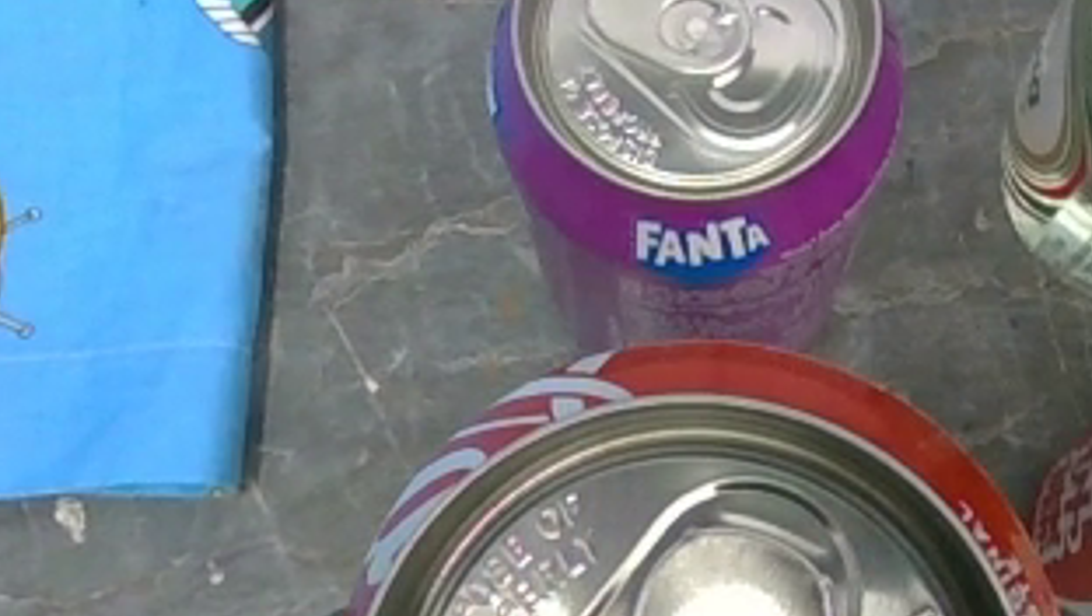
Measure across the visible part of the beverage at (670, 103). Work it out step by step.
Actual size ≈ 6.2 cm
Edge pixels: (491, 107), (901, 100)
Size in pixels = √((901 − 491)² + (107 − 100)²) = 410 px
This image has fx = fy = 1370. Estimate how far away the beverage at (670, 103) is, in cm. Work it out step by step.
Distance from the camera = focal length × actual size ÷ size in pixels = 1370 × 6.2 ÷ 410 = 20.7 cm
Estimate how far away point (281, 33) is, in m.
0.315
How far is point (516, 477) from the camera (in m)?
0.107
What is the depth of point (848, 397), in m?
0.110
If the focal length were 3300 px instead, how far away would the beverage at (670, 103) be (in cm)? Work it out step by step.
Distance from the camera = focal length × actual size ÷ size in pixels = 3300 × 6.2 ÷ 410 = 49.9 cm
